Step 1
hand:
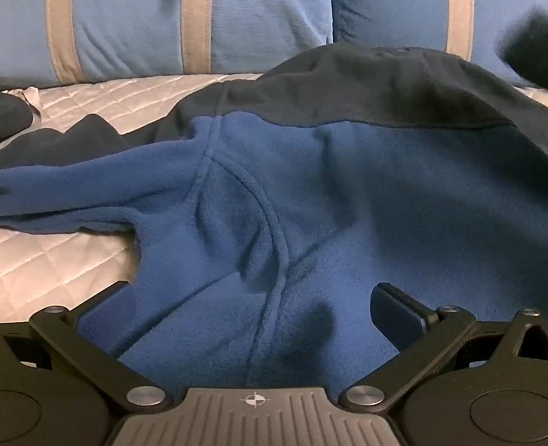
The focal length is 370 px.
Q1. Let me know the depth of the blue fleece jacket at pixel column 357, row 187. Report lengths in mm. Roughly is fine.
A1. It's roughly 266 mm from the lens.

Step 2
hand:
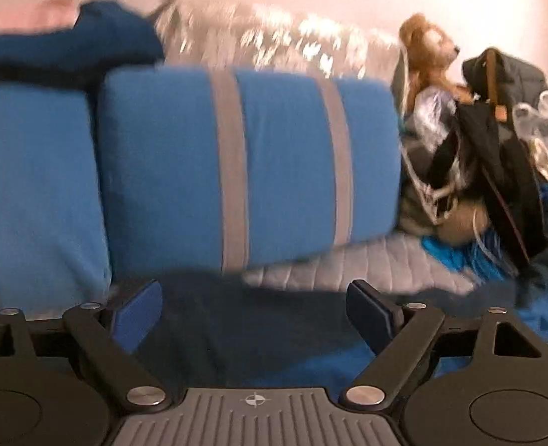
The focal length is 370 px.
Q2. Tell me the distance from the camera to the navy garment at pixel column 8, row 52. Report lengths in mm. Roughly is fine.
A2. Roughly 367 mm from the viewpoint.

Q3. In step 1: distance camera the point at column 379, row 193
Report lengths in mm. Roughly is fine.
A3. It's about 264 mm away.

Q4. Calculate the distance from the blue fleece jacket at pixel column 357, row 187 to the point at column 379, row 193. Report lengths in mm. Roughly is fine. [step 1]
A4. About 17 mm apart.

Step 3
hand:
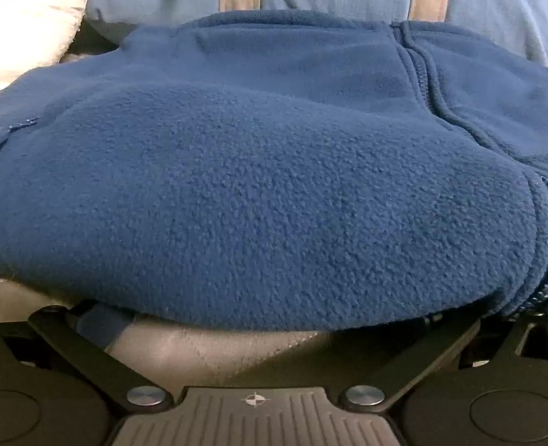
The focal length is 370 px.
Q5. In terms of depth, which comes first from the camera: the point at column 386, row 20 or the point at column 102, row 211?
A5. Should be the point at column 102, row 211.

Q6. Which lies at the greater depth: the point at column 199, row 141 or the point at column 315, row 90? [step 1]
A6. The point at column 315, row 90, it's more distant.

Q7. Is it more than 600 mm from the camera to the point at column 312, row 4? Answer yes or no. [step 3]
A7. no

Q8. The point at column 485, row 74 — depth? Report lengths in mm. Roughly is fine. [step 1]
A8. Close to 377 mm.

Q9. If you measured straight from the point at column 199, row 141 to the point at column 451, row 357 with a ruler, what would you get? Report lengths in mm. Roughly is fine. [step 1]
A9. That's roughly 252 mm.

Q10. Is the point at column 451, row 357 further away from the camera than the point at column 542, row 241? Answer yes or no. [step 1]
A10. no

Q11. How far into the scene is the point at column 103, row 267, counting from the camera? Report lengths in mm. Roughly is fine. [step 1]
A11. The point at column 103, row 267 sits about 253 mm away.

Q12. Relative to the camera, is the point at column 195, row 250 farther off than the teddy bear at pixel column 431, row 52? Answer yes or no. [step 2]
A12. no

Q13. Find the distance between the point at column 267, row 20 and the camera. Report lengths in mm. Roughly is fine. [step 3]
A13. That's 285 mm.

